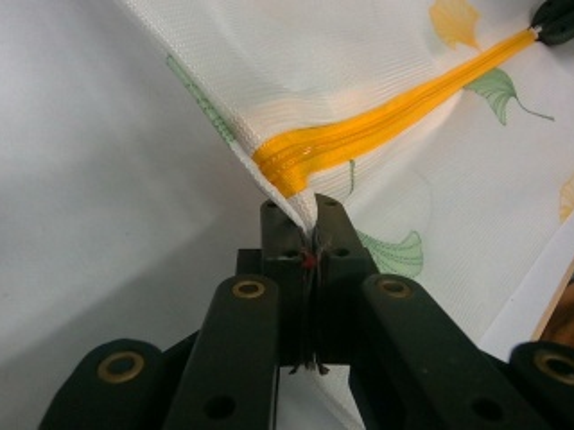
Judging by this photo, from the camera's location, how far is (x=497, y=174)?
0.213 meters

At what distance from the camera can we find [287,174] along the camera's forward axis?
112 mm

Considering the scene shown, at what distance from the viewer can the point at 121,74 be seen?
0.426 feet

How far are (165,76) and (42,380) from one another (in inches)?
3.92

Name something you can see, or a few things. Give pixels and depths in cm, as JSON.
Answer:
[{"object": "zipper", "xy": [382, 126], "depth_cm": 17.8}]

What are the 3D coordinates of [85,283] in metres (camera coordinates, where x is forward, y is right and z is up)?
(0.105, -0.056, -0.019)

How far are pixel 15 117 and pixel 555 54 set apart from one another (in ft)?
1.135

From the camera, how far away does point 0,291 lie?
0.095 m

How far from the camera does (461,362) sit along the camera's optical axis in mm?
56

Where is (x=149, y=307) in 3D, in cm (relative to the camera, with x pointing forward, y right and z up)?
(11.1, -4.0, -2.7)

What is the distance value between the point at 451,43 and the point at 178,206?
0.202 m

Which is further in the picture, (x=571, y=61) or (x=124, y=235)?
(x=571, y=61)

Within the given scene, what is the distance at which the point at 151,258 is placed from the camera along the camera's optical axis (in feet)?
0.380

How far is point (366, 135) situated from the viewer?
170 mm

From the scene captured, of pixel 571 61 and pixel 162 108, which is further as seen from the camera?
pixel 571 61

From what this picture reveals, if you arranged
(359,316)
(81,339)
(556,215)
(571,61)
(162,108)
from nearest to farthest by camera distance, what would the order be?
(359,316), (81,339), (162,108), (556,215), (571,61)

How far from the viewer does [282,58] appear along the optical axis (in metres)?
0.161

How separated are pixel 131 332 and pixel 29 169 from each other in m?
0.056
